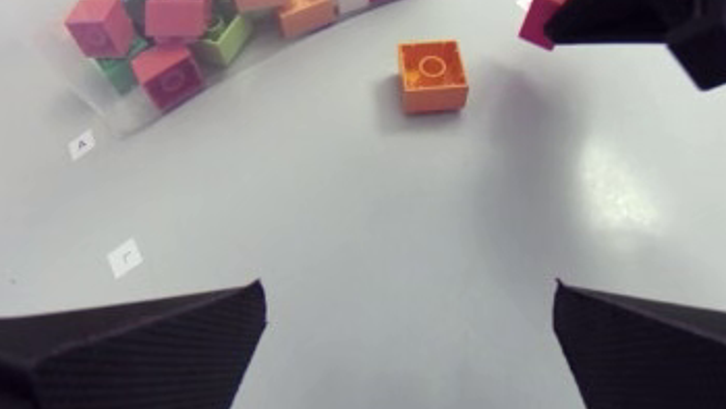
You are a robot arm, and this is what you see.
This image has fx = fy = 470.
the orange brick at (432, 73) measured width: 3.4 cm
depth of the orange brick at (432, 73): 23.9 cm
